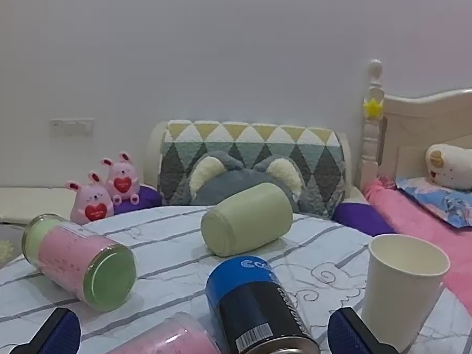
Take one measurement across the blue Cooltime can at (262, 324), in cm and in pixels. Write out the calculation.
Actual span ≈ 5.1 cm
Edge pixels: (225, 339), (297, 312)
Apparent span = √((297 - 225)² + (339 - 312)²) = 77 px
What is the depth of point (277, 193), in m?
0.410
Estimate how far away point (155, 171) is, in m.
1.153
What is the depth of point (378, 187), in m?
1.127
